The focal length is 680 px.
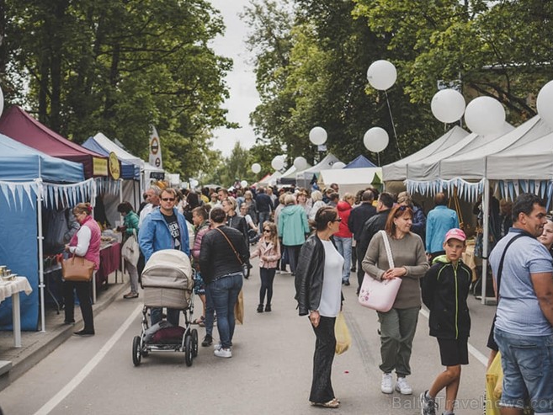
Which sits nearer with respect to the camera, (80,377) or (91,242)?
(80,377)

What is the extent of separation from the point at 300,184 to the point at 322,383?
93.0 ft

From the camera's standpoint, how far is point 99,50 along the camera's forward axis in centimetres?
2616

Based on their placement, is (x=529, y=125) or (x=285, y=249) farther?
(x=285, y=249)

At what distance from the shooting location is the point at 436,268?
5882mm

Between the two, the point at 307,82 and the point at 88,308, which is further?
the point at 307,82

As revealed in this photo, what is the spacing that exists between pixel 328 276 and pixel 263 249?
5.25m

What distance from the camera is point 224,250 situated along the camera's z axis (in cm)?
830

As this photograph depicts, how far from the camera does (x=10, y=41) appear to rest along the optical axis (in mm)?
23140

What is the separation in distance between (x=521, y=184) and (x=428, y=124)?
22.4 meters

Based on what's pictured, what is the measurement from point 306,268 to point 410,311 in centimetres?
120

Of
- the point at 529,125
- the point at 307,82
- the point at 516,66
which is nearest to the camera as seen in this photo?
the point at 529,125

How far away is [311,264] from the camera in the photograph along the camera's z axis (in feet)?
20.4

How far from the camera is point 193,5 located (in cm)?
2689

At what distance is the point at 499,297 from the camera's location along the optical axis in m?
5.03

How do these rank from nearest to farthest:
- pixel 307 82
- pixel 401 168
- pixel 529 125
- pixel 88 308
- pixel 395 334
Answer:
pixel 395 334 < pixel 88 308 < pixel 529 125 < pixel 401 168 < pixel 307 82

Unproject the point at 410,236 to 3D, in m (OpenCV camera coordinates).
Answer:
(1.33, 0.29, 6.75)

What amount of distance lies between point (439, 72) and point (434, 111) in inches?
213

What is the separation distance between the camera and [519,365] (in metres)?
4.74

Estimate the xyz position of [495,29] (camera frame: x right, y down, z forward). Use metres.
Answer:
(6.13, -4.98, 19.10)

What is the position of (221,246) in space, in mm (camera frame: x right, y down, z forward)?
(-668, 473, 8290)

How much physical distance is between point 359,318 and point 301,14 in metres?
26.3

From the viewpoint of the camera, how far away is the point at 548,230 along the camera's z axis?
6.52 metres
